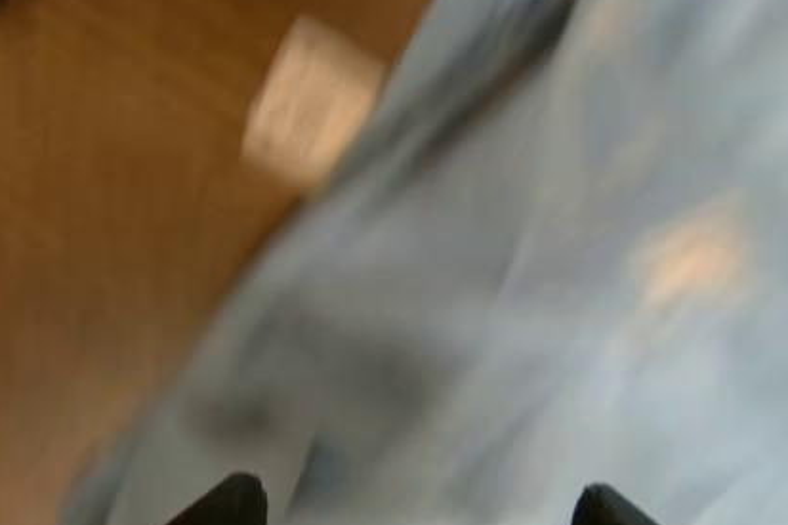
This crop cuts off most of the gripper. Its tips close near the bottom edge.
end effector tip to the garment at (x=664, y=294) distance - 97 mm.
